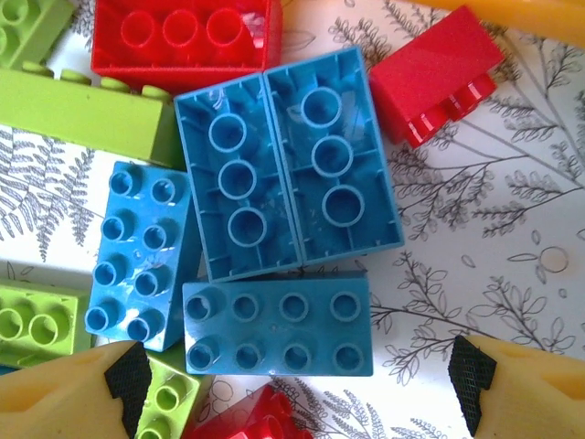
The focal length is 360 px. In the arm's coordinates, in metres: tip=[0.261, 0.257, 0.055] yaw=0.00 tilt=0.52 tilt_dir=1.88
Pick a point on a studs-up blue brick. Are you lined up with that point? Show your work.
Studs-up blue brick: at (278, 326)
Where the gripper would land: (310, 333)
Error right in the picture: about -0.010 m
Error up in the picture: about 0.002 m
Picture right, in the arm's axes = (cos(yaw), sin(yaw)) = (cos(0.00), sin(0.00)) = (1.000, 0.000)
Picture up, in the arm's axes = (-sin(yaw), cos(yaw)) = (0.000, 1.000)
Move = error right * picture right + error up * picture up = -0.010 * (1.000, 0.000) + 0.002 * (0.000, 1.000) = (-0.010, 0.002) m
Target = tip + move = (0.261, 0.257) + (-0.010, 0.002) = (0.251, 0.259) m
Distance to move = sqrt((-0.010)^2 + 0.002^2) = 0.010 m
Lined up (within 0.02 m)? 0.010 < 0.02, so yes
